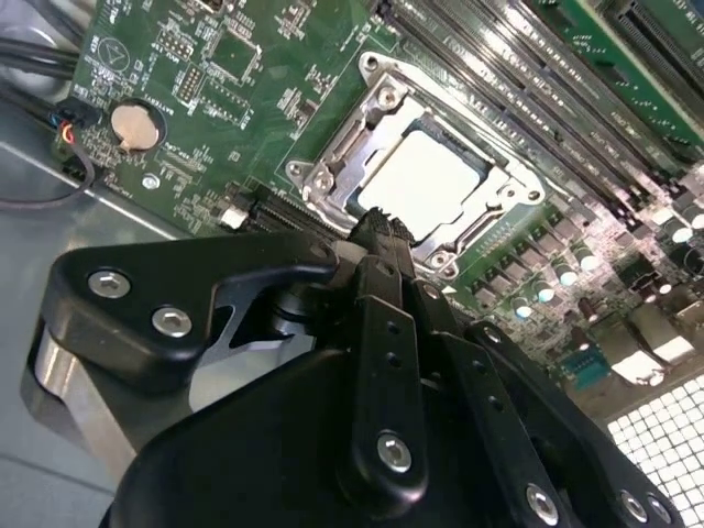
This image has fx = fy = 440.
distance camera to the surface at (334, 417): 0.072 m.
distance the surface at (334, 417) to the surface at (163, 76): 0.164 m.
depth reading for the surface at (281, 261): 0.099 m.
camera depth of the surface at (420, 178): 0.189 m.
